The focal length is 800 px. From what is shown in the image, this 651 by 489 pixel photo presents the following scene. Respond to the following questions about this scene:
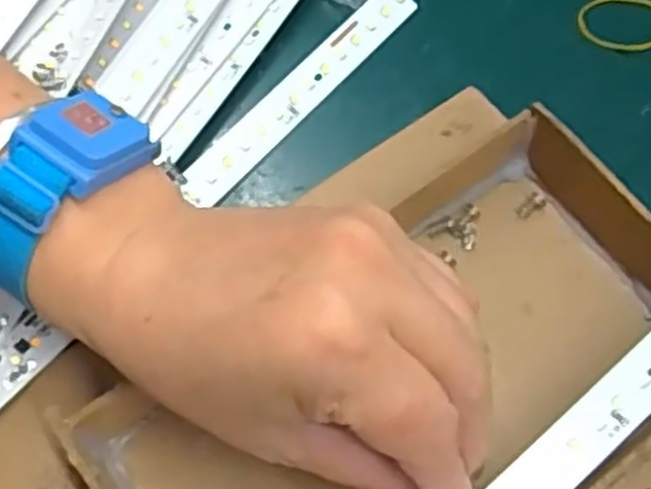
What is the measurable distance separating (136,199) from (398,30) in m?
0.17

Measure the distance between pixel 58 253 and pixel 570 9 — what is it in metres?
0.26

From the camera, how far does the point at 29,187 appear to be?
218 mm

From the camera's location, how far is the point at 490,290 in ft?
0.99

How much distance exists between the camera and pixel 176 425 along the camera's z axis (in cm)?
28.1

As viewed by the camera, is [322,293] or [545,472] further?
[545,472]

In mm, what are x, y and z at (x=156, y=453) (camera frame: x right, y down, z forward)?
(-59, 72, 277)

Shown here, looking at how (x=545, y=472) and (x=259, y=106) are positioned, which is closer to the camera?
(x=545, y=472)

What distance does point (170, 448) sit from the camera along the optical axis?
0.914 feet

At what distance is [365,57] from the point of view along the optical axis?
0.35 m

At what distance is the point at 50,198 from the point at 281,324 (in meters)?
0.08

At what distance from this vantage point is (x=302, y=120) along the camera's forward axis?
0.34 metres

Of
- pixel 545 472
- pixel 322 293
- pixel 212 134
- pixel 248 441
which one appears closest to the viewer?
pixel 322 293

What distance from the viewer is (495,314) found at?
0.30 metres

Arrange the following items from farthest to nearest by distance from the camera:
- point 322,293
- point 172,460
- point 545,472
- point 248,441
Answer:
point 172,460
point 545,472
point 248,441
point 322,293

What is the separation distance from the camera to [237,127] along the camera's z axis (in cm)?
32.5

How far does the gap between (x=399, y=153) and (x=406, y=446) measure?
0.15 meters

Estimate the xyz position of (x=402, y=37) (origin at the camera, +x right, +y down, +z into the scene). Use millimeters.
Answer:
(34, -92, 355)

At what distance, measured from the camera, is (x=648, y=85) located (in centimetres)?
34.7

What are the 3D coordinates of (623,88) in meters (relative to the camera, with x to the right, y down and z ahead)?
(0.129, -0.068, 0.345)

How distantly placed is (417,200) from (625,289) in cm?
8.8

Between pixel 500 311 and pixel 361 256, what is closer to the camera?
pixel 361 256

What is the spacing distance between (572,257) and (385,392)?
5.65 inches
